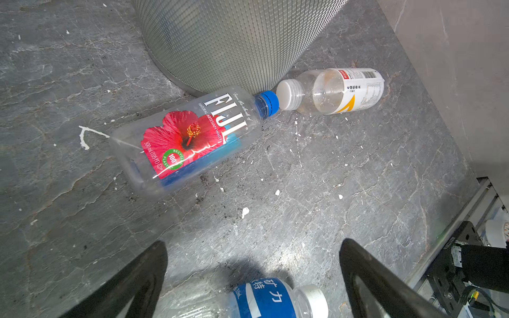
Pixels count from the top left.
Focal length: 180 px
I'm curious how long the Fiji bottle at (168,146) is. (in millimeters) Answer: 175 mm
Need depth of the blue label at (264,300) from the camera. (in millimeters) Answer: 153 mm
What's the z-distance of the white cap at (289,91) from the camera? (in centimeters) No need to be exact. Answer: 24 cm
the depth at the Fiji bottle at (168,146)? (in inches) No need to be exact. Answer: 6 in
